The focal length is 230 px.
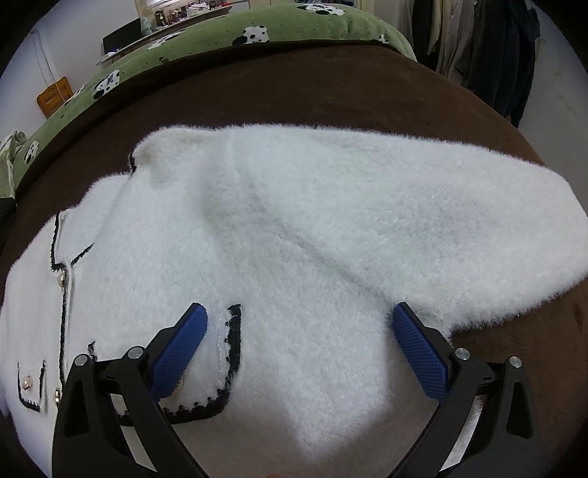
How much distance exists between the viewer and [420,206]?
0.390 ft

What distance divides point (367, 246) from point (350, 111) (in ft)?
0.594

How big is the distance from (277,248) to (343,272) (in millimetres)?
34

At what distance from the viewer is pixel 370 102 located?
0.222 meters

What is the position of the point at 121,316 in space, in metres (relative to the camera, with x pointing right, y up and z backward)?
(-0.101, -0.043, -0.097)

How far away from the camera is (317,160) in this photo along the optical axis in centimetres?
14.5

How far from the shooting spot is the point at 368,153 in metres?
0.149

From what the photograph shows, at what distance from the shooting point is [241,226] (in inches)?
4.76

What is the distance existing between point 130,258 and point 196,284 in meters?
0.060

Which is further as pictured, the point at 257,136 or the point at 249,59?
the point at 249,59

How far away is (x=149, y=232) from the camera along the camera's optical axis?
0.425ft

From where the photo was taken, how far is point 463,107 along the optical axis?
0.706ft

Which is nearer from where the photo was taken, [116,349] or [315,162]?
[116,349]

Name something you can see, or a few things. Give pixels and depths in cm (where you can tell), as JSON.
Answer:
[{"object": "brown blanket", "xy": [294, 88], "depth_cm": 26.0}, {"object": "green cow-print quilt", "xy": [228, 40]}, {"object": "white fluffy cardigan", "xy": [294, 257], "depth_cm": 10.7}]

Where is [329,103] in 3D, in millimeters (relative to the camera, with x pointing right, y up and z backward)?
(39, 160, -224)

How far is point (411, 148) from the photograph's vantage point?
152 mm

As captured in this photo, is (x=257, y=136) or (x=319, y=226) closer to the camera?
(x=319, y=226)

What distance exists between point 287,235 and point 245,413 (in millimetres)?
87
